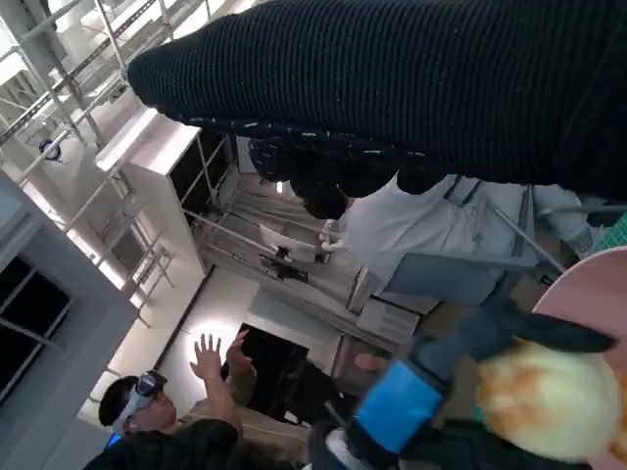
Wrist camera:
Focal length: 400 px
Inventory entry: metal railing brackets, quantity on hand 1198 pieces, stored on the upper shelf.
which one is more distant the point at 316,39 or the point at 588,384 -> The point at 588,384
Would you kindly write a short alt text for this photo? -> A tilted view of an indoor workspace shows a person with raised hands, a black ribbed covering and a round, pale object with browned patches.
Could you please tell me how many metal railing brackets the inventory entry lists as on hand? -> The entry lists 1198 pieces on hand.
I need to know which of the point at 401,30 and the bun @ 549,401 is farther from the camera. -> The bun @ 549,401
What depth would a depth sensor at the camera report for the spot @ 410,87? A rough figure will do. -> 0.10 meters
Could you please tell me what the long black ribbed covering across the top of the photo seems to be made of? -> Ribbed knit fabric
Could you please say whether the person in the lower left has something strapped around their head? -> Yes, they do.
